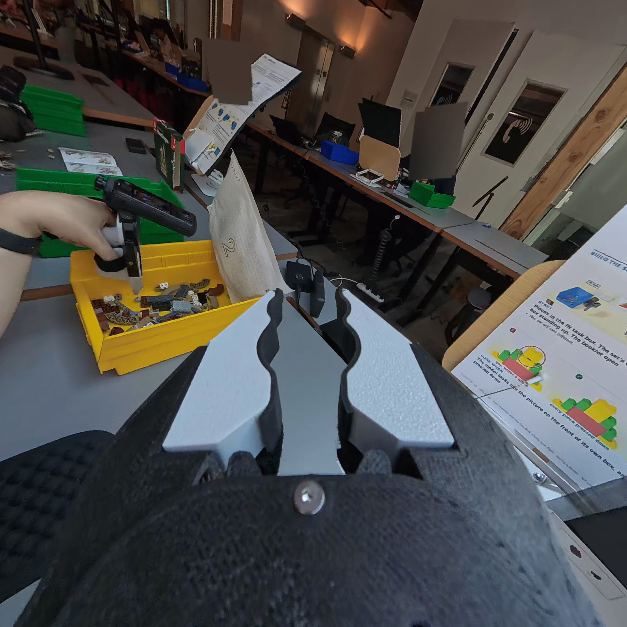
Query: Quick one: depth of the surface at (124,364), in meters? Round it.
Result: Maybe 0.39 meters.
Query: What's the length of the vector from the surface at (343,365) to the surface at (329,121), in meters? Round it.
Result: Roughly 3.36 meters.
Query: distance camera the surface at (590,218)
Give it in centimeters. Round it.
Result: 282 centimeters or so.
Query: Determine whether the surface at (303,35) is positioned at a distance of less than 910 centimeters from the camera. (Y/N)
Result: Y
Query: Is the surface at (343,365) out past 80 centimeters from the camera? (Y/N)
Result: N
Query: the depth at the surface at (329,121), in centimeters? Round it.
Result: I'd say 301 centimeters.
